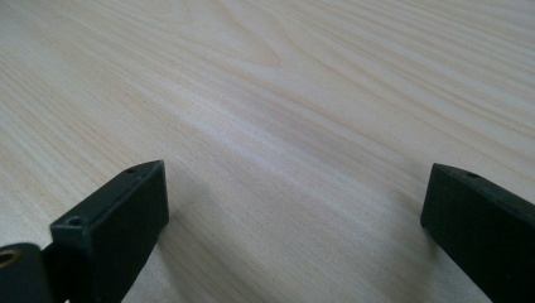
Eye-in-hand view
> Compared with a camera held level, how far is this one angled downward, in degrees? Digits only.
63
